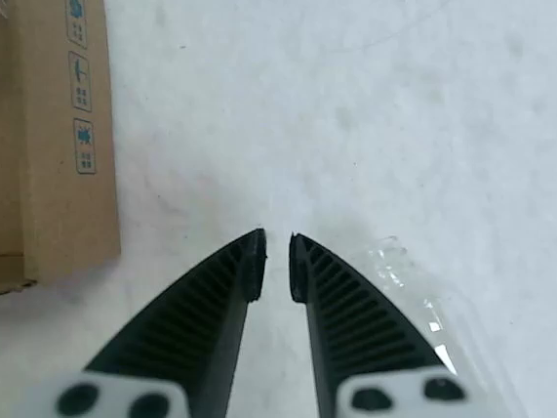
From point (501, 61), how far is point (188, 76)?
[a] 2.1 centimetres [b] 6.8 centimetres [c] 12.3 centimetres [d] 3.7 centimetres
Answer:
c
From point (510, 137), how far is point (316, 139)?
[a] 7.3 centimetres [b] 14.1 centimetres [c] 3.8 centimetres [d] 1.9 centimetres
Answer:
a
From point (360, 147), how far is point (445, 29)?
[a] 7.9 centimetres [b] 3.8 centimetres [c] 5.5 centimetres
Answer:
c
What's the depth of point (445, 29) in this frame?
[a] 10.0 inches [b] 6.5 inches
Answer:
b
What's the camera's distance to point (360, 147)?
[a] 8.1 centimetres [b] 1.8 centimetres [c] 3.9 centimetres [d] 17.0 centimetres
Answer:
d
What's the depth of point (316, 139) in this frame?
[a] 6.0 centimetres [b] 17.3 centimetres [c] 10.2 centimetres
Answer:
b
